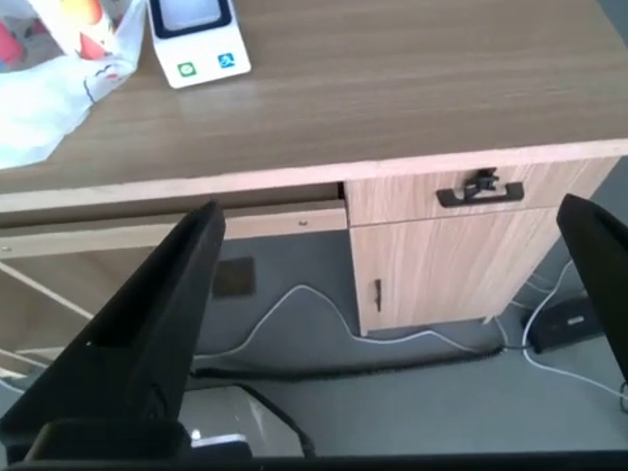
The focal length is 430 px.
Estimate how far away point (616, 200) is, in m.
1.310
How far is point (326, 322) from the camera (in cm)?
110.4
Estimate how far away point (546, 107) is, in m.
0.467
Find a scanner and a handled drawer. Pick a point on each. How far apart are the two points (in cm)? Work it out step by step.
Scanner: pixel (200, 39), depth ~ 45.0 cm
Handled drawer: pixel (479, 190), depth ~ 50.1 cm
Difference across the image ~ 34.7 cm
Depth difference = 50.1 - 45.0 = 5.1 cm
Straight-line distance = sqrt(difference across the image**2 + depth difference**2) = sqrt(34.7**2 + 5.1**2) = 35.1 cm
